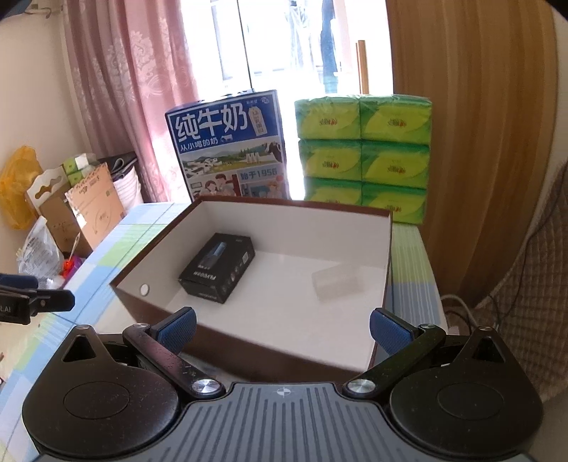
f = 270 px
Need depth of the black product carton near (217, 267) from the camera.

approximately 41.8 centimetres

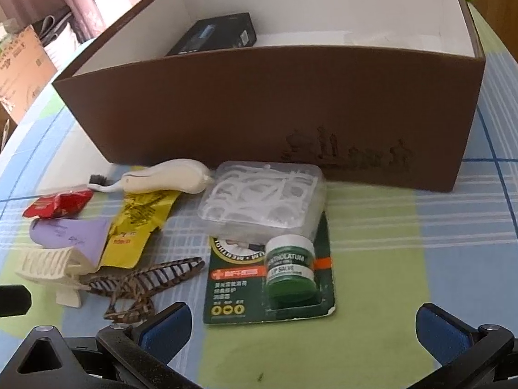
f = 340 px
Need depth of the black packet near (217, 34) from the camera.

approximately 34.9 centimetres

